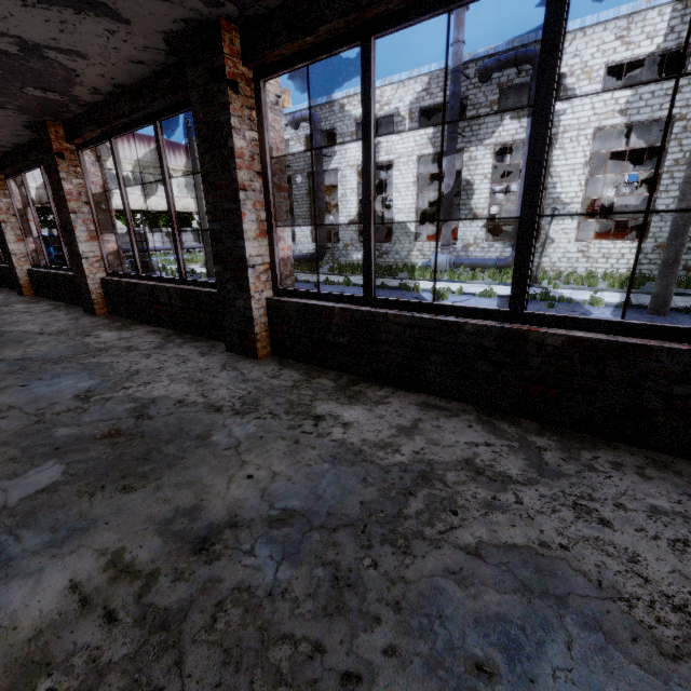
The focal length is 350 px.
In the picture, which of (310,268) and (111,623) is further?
(310,268)

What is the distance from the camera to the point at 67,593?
1435 millimetres

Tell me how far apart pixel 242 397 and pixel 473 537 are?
217 centimetres

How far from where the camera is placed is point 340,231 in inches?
1024

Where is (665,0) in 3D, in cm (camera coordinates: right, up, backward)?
(1289, 1388, -1391)

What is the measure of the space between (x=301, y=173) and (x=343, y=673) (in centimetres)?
2944

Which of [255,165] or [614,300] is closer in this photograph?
[255,165]

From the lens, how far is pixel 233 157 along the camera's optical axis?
11.1 ft

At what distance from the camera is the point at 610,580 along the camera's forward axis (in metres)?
1.43

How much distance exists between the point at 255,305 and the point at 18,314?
6215mm

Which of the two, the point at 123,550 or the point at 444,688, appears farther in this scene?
the point at 123,550

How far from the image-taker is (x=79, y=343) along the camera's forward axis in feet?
15.9

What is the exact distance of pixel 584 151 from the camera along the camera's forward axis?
16781mm

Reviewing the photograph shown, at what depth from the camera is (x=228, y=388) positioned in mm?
3311

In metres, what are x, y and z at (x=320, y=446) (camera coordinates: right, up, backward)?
(-0.17, -0.69, -2.37)

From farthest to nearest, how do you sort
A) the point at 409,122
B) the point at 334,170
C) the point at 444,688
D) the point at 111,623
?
the point at 334,170 > the point at 409,122 > the point at 111,623 > the point at 444,688

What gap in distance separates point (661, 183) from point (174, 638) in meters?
22.3

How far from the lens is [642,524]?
5.54 ft

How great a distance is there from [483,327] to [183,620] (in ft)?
7.98

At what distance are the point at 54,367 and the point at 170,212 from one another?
243cm

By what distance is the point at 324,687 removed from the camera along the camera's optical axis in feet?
3.66

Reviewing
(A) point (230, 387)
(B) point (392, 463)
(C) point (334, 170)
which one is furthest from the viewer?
(C) point (334, 170)

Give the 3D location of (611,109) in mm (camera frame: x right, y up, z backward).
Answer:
(12205, 10818, -15844)
